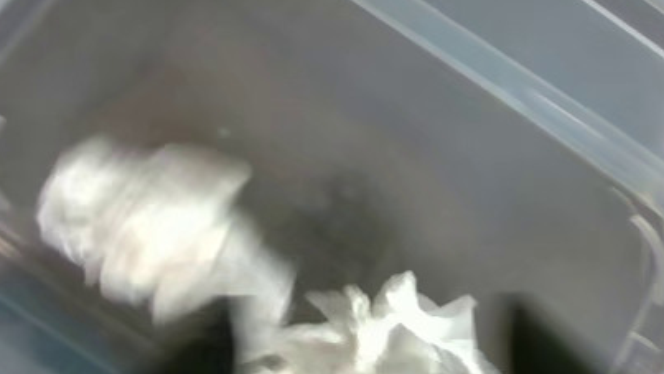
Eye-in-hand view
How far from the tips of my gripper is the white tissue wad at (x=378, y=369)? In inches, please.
approximately 3.6 inches

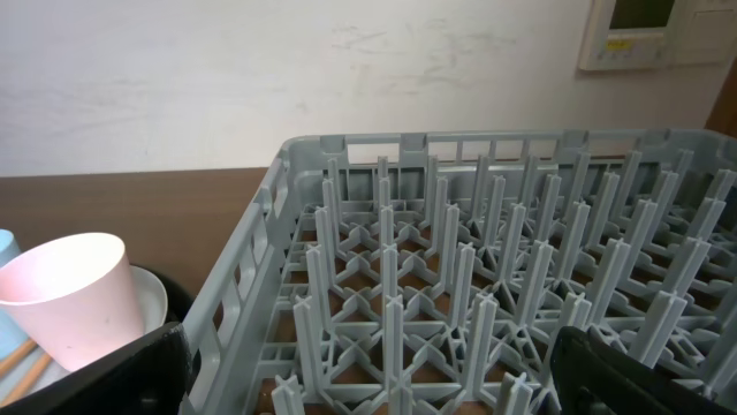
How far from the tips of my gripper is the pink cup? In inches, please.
approximately 9.8 inches

